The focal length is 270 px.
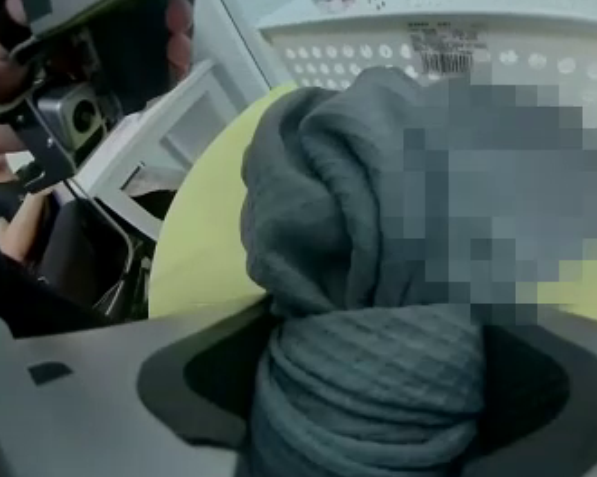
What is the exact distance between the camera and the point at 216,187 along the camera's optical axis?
0.471 metres

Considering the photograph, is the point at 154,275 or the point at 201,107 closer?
the point at 154,275

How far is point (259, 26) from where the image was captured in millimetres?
193

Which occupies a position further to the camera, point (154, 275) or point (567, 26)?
point (154, 275)

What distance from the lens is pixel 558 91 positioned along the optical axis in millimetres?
85

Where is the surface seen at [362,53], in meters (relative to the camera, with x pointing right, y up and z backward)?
(0.039, 0.124, -0.152)

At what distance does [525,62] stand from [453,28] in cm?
4.4

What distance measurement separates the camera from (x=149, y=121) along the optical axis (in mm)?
752

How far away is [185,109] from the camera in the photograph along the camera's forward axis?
839 millimetres

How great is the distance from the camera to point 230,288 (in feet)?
1.166

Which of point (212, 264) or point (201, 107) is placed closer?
point (212, 264)

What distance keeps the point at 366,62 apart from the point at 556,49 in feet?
0.398

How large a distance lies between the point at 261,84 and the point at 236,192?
0.610m

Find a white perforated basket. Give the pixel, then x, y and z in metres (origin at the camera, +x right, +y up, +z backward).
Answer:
[550,13], at (0.105, 0.091, -0.057)

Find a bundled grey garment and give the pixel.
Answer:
(344, 219)

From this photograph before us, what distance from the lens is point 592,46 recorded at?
0.054 meters

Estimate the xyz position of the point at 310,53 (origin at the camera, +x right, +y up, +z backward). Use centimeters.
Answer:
(0.3, 14.3, -18.4)

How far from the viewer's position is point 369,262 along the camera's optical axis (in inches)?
2.78

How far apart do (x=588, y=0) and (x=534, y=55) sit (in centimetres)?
24.7
